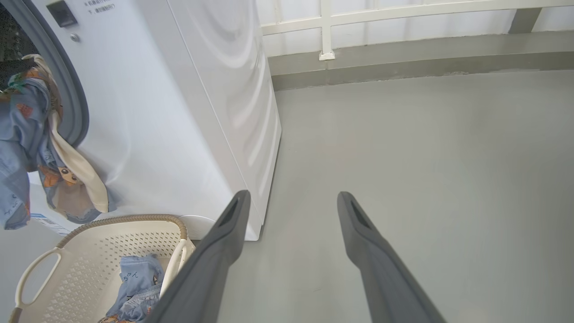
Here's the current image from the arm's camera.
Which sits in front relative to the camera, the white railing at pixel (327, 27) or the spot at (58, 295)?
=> the spot at (58, 295)
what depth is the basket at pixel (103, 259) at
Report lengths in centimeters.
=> 45.5 cm
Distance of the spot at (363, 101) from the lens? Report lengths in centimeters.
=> 75.5 cm
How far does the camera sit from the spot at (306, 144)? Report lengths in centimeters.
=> 65.1 cm
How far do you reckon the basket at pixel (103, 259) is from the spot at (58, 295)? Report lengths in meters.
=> 0.093 m
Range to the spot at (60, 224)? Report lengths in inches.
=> 19.5 in
